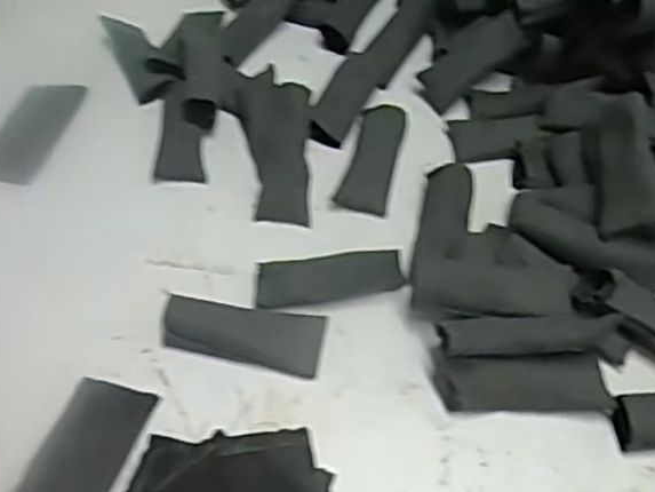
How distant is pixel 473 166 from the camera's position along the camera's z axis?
623 millimetres

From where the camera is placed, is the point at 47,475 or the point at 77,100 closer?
the point at 47,475

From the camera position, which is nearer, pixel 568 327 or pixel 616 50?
pixel 568 327

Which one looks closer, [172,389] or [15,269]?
[172,389]

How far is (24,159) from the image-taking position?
655mm

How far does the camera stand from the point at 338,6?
0.774 metres

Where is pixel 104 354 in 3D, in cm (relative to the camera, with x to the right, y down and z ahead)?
(-14.6, 7.1, 52.8)

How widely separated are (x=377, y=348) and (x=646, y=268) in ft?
0.610

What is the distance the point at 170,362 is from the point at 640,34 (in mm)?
402

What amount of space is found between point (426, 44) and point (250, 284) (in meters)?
0.310

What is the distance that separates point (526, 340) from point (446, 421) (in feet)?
0.229

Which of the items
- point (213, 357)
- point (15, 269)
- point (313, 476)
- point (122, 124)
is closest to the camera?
point (313, 476)

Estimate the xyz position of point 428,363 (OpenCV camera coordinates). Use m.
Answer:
(0.064, 0.075, 0.513)

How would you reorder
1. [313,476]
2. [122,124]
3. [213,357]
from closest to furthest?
[313,476] → [213,357] → [122,124]

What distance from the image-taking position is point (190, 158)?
0.638m

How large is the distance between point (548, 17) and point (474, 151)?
0.123m

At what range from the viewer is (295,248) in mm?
582

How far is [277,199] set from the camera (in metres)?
0.603

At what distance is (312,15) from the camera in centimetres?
76.3

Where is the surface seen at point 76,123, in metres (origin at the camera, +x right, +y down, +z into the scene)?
(-0.211, -0.103, 0.676)

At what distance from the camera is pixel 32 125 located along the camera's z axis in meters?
0.677

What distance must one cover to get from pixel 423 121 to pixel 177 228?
222 mm

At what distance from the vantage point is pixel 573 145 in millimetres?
604
